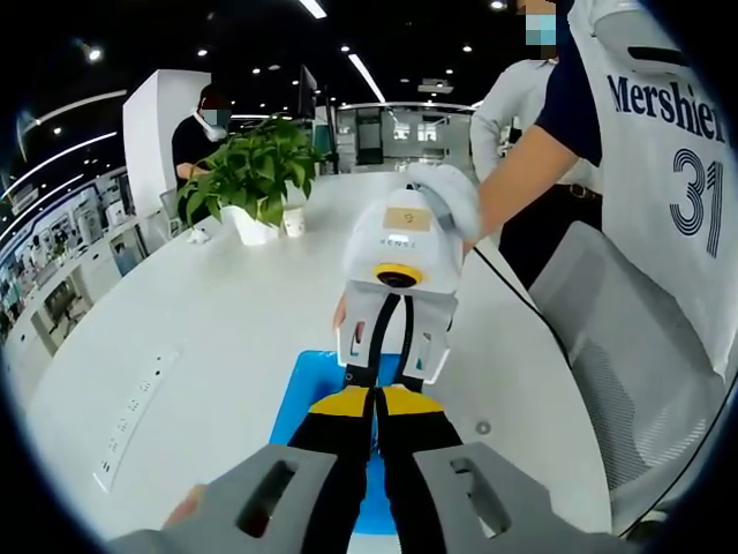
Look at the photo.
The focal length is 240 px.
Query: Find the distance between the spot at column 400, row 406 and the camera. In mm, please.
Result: 88
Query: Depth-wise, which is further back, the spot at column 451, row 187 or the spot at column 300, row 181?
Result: spot at column 300, row 181
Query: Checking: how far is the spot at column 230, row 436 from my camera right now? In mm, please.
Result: 189
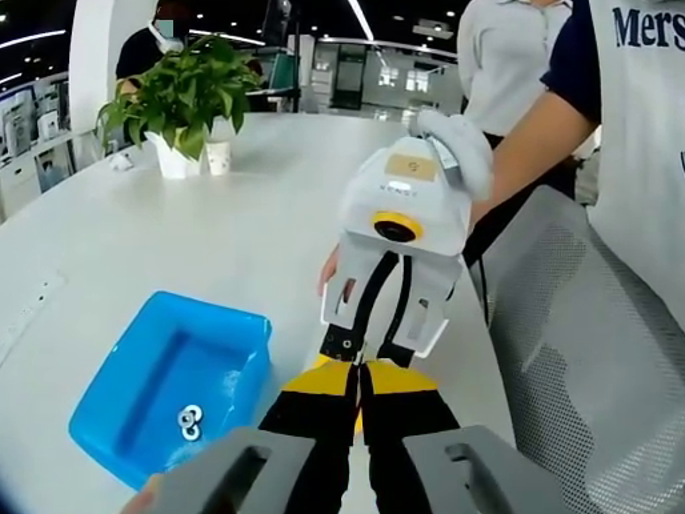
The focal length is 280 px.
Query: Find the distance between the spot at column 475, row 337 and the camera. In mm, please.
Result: 276
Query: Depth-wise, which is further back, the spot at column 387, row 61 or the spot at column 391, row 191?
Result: spot at column 387, row 61
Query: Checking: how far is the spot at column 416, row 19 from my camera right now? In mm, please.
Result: 3737
